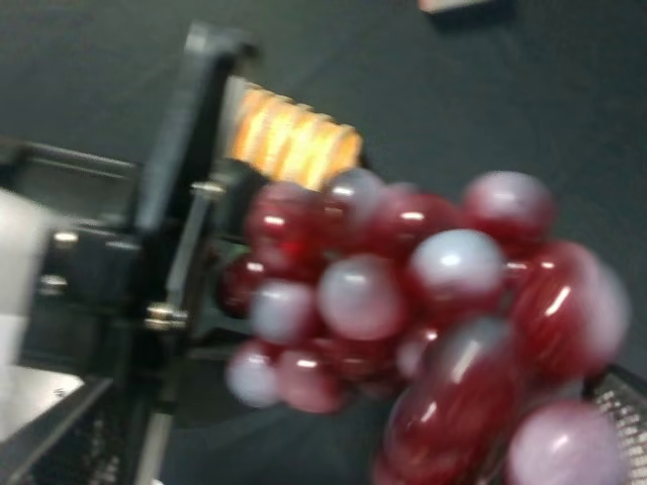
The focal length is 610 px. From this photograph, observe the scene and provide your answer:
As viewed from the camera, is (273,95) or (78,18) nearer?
(273,95)

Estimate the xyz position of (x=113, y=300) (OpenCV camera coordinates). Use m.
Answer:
(-0.056, 0.015, 0.164)

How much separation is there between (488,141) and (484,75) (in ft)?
0.179

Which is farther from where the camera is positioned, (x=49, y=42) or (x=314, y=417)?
(x=49, y=42)

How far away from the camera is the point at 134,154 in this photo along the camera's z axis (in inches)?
19.11

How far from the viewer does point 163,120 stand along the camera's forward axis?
0.489 meters

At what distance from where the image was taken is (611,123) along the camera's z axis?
454 millimetres

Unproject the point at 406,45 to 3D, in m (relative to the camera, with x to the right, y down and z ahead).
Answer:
(0.064, -0.155, 0.487)

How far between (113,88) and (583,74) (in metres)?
0.366

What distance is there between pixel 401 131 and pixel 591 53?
0.506 ft

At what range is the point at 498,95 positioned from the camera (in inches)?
18.60

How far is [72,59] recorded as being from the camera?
1.683ft

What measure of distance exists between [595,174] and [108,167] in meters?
0.374

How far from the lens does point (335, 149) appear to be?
39.8cm

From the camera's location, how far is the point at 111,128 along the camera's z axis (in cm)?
49.6

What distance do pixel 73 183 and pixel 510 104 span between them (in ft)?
1.230

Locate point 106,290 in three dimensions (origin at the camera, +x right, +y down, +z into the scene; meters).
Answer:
(-0.058, 0.012, 0.163)

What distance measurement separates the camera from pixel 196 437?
0.453 m

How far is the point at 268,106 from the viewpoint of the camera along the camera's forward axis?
0.413m

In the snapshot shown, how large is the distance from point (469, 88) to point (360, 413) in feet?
0.848

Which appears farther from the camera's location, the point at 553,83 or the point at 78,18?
the point at 78,18
